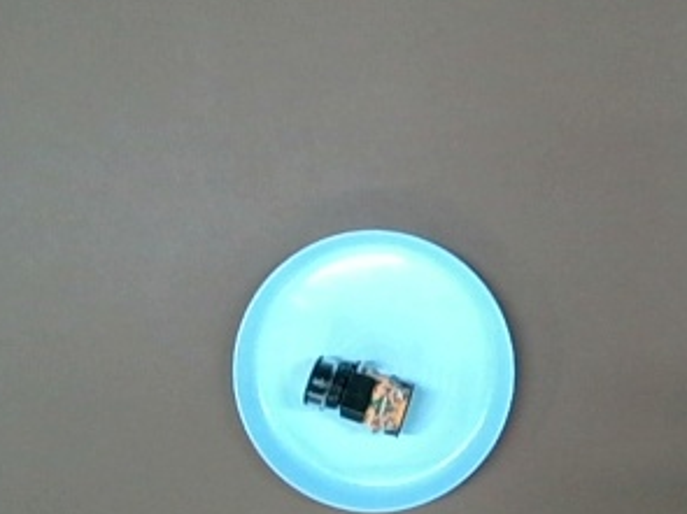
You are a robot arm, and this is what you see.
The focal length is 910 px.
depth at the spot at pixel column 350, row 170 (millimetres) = 618
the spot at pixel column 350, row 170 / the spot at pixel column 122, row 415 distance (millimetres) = 229
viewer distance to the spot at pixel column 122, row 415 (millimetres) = 643
